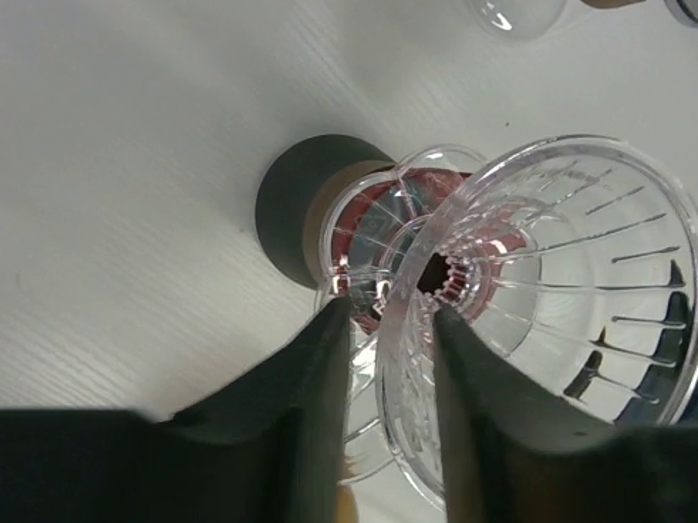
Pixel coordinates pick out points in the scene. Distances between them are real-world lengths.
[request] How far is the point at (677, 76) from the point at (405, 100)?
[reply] approx 22.3 cm
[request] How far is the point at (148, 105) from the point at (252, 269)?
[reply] approx 10.2 cm
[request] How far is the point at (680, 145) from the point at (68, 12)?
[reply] approx 41.3 cm
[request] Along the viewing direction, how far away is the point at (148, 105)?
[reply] About 28.5 cm.
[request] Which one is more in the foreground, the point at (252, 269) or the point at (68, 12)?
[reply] The point at (68, 12) is closer.
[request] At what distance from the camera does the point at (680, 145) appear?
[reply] The camera is 40.7 cm from the point at (680, 145).
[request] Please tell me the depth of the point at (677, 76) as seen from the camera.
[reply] Looks like 39.1 cm.
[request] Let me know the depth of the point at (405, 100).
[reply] Depth: 32.8 cm.
